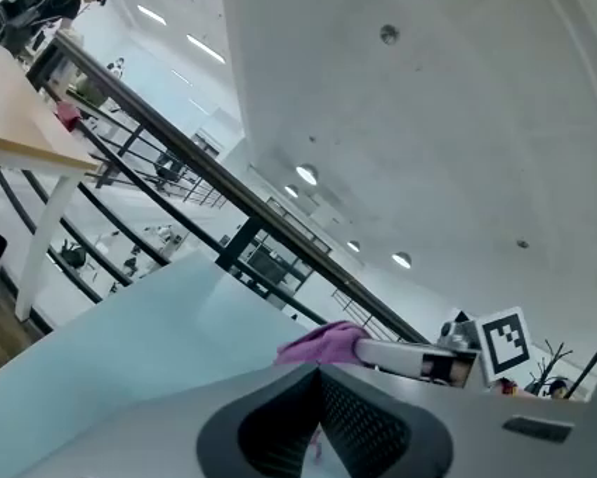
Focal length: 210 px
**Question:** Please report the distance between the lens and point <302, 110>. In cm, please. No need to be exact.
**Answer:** 362cm

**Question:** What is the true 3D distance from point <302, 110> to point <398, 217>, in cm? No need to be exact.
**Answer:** 300cm

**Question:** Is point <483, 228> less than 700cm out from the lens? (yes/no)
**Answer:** yes

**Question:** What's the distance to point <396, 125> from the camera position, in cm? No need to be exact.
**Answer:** 283cm

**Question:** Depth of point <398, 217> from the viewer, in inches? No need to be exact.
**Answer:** 176in

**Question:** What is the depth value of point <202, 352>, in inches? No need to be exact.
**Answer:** 12in

